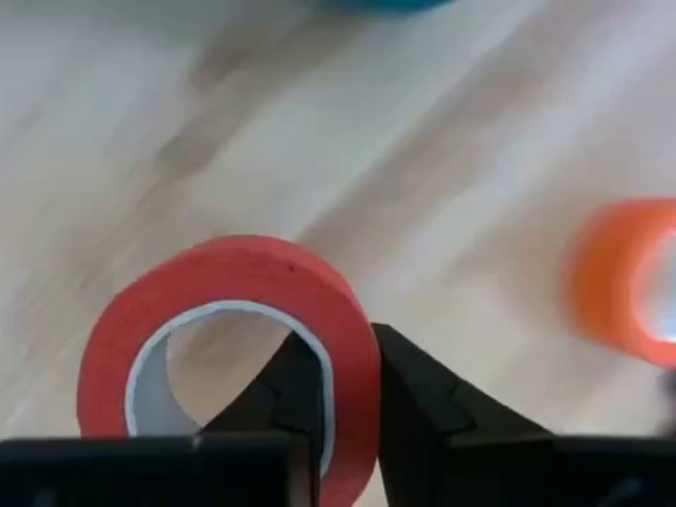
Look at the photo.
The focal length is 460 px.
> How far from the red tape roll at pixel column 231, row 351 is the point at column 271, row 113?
Best guess: 75 millimetres.
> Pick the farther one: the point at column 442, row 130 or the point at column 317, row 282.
I think the point at column 442, row 130.
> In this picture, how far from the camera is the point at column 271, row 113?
134 millimetres or so.
